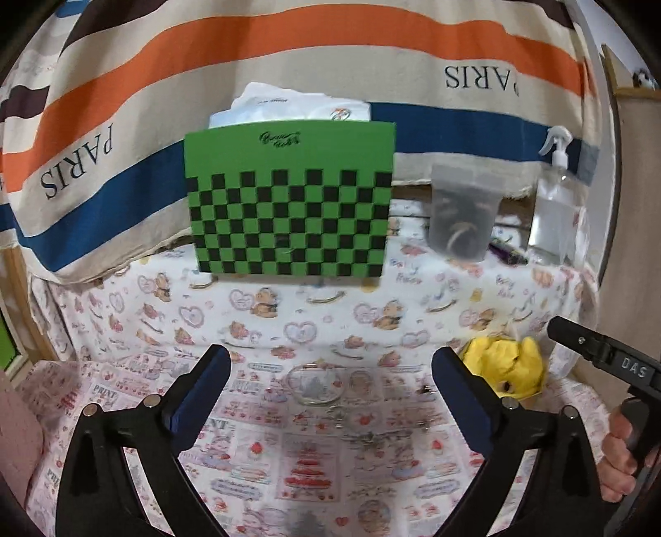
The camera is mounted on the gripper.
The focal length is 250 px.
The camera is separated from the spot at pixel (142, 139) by 18.1 centimetres.
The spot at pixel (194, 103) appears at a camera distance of 19.9 centimetres.
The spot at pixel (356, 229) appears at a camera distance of 20.5 centimetres.
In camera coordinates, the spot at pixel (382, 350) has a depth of 29.4 centimetres.
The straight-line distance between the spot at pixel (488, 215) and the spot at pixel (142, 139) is 38.5 centimetres.
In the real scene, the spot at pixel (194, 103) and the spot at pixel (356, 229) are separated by 22.3 centimetres, point to point.
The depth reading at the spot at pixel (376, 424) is 22.9 centimetres.
